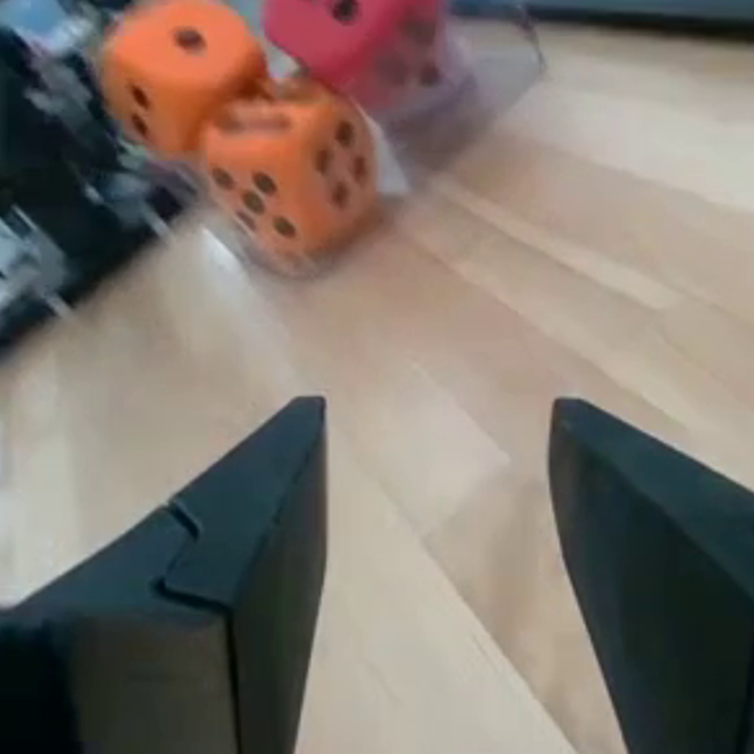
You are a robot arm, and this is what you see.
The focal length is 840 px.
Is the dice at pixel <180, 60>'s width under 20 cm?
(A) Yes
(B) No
(A) Yes
